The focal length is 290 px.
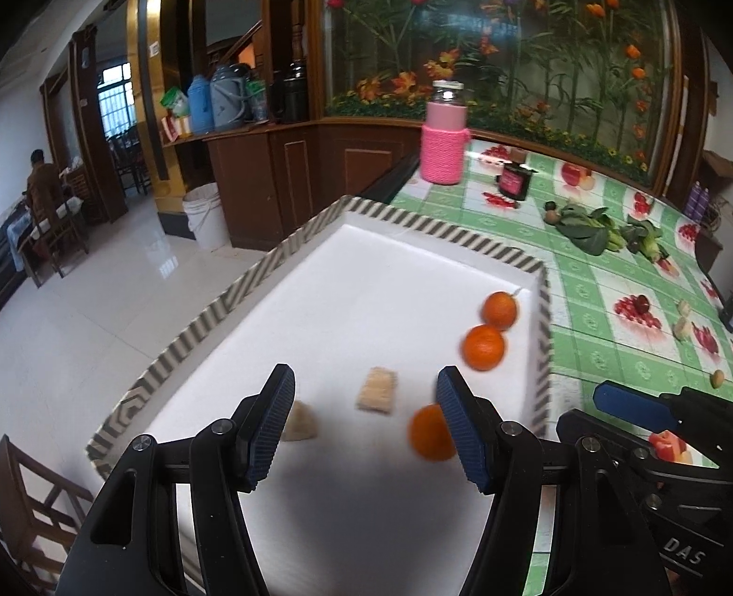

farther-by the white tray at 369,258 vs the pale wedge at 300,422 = 131 millimeters.
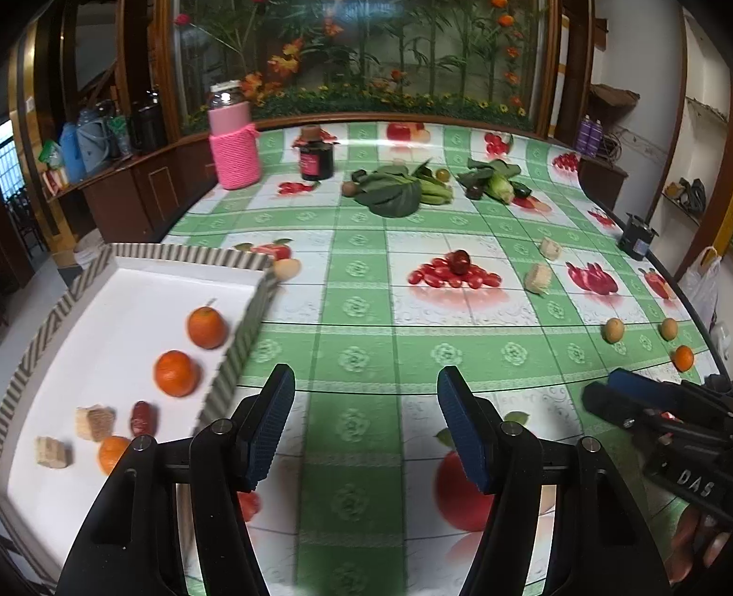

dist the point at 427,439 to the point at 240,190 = 455 millimeters.
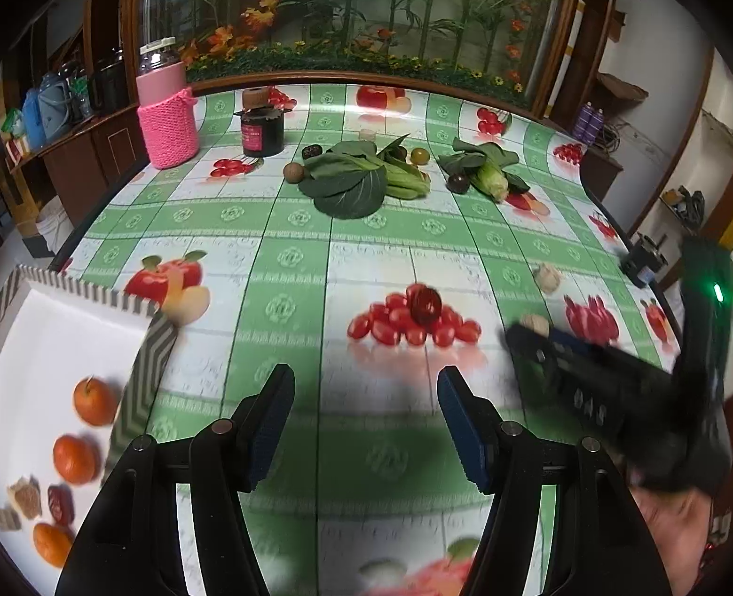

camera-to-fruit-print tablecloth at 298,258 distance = 223 millimeters.
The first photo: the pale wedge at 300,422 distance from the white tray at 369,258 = 175 millimeters.
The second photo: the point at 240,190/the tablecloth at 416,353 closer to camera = The tablecloth at 416,353.
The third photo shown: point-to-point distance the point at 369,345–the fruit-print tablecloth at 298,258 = 91 millimeters.
